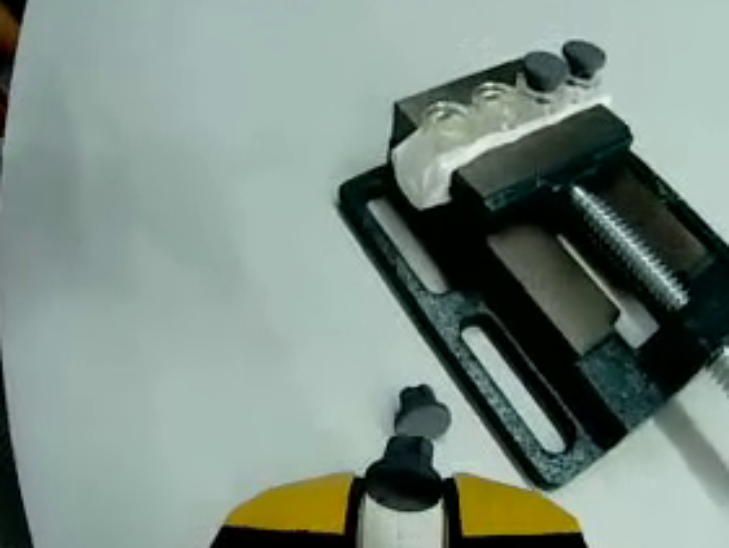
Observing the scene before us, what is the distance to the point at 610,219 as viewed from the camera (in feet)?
0.600

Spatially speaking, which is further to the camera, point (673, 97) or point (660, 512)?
point (673, 97)

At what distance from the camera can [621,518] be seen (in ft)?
0.532

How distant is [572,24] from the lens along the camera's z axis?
31.5cm

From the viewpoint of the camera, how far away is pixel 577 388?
0.172 m

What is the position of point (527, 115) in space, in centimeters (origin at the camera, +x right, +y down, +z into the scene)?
(6.2, -5.9, 19.5)

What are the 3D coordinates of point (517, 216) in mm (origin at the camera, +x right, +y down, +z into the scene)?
(55, -20, 192)

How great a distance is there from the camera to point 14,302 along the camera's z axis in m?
0.217

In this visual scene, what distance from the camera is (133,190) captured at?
250 mm

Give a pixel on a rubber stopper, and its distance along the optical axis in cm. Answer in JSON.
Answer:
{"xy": [403, 466], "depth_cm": 12.0}

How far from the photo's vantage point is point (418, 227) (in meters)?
0.225

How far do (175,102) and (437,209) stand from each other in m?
0.171

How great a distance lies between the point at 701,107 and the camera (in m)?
0.269

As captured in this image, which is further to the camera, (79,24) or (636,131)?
(79,24)

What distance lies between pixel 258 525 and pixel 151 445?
0.382ft

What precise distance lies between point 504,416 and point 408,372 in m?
0.039

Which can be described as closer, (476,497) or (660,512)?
(476,497)

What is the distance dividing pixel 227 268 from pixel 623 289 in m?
0.156
